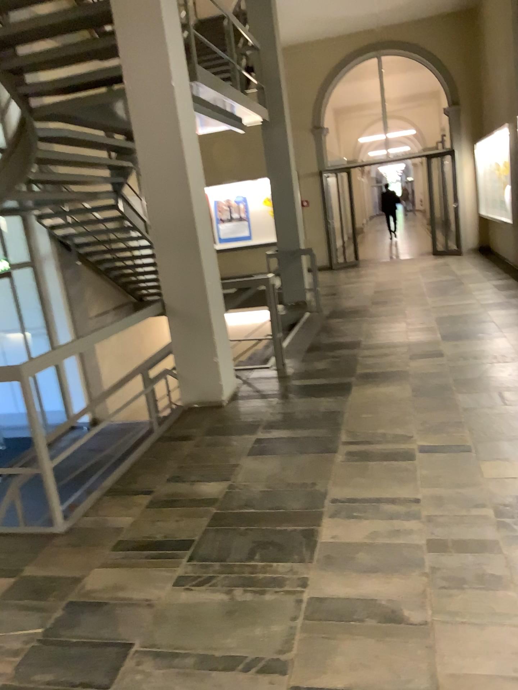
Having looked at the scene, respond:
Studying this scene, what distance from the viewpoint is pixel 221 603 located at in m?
2.23

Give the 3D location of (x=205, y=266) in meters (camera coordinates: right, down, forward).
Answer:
(-0.43, -0.60, 4.48)

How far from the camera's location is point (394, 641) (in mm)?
1926

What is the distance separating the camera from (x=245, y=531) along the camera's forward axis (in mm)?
2723

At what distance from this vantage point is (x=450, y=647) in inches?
73.5

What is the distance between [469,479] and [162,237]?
2.74 m

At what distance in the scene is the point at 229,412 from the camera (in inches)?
173

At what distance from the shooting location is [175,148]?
426cm

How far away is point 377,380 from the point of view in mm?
4605

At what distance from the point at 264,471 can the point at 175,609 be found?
3.89 ft

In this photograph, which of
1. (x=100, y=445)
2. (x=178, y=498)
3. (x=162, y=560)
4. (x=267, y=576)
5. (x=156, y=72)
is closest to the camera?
(x=267, y=576)

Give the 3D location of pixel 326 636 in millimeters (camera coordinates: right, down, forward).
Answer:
(231, 1021, 1994)

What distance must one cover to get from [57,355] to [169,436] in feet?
3.90

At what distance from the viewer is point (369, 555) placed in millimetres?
2402

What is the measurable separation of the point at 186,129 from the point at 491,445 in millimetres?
3073

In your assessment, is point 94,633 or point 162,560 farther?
point 162,560

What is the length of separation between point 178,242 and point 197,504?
2092 millimetres

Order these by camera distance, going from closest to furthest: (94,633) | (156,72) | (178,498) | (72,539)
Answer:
(94,633) < (72,539) < (178,498) < (156,72)

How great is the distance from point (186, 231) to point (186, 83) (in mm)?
1157

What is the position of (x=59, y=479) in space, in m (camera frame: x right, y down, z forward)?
(-1.14, 0.78, 3.25)

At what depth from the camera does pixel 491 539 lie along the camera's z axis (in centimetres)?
241

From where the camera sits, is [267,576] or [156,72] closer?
[267,576]

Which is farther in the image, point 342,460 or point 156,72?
point 156,72
